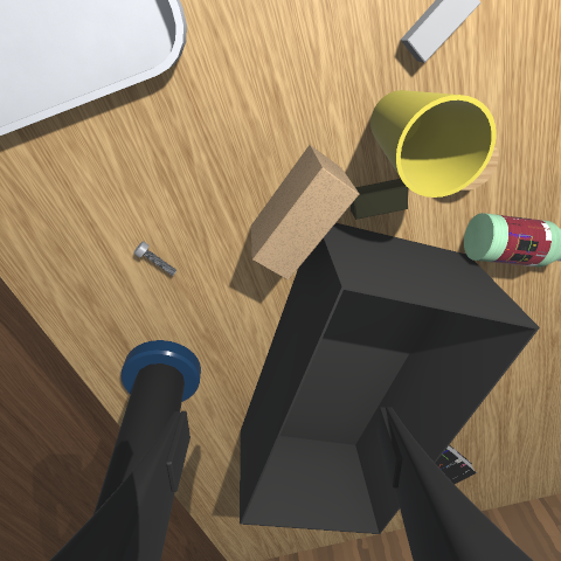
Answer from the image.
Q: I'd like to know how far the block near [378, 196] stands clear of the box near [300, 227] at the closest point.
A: 0.02 m
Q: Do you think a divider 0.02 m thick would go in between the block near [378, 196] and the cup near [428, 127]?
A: yes
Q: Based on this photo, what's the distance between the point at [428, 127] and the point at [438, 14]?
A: 0.08 m
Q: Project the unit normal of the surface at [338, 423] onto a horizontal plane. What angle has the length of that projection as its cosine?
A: 90°
